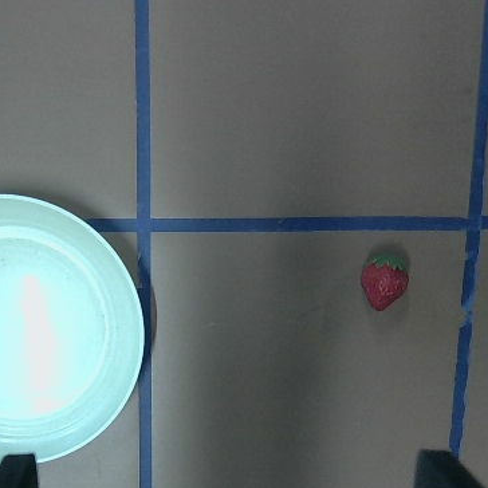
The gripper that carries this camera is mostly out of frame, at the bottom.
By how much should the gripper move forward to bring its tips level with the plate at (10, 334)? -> ~30.6 cm
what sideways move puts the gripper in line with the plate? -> 14.5 cm to the left
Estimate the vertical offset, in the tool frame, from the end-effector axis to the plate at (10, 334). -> 3.7 cm down
